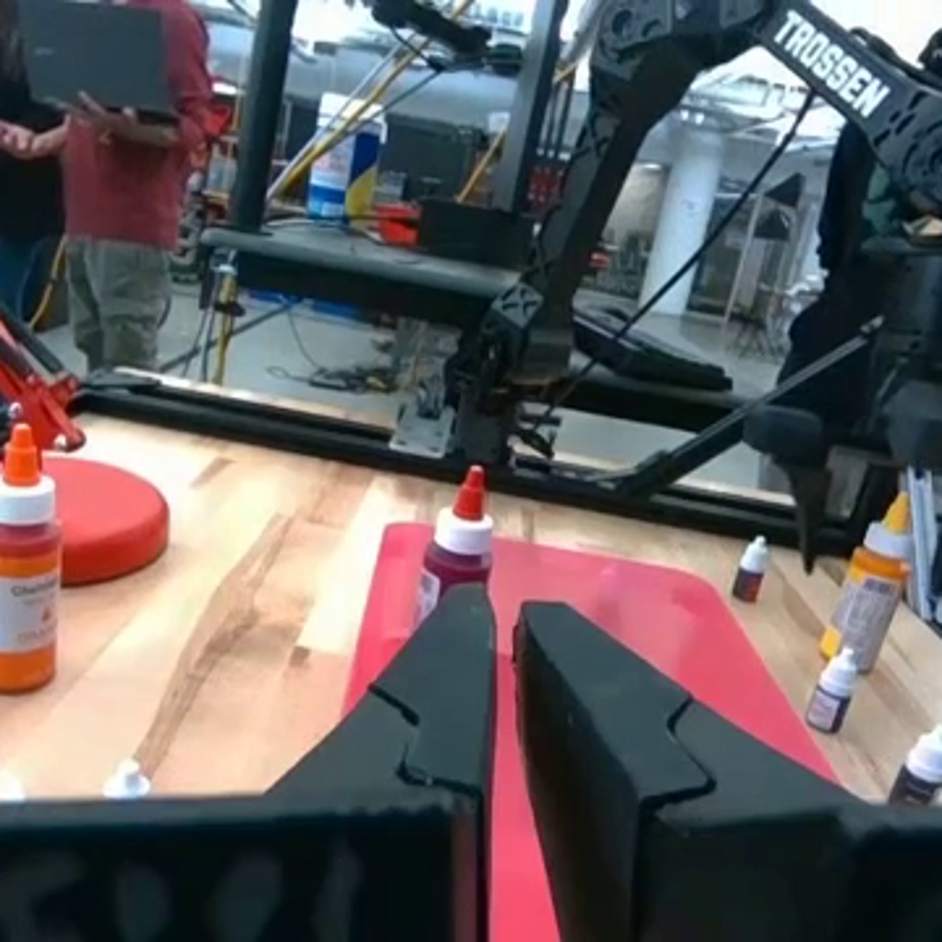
To line the gripper up with the red tray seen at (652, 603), it needs to move 121 millimetres right.
Depth-wise, along the approach, the red tray lies in front of the fingers by 365 millimetres.
The along-axis distance from the fingertips to the orange bottle seen at (19, 535) works out to 235 millimetres.
